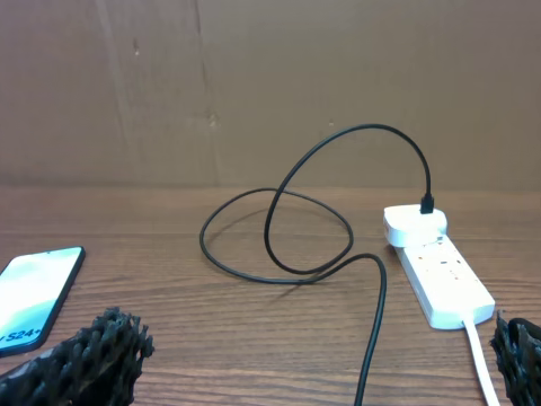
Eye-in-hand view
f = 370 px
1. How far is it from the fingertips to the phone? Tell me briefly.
I estimate 389 mm.
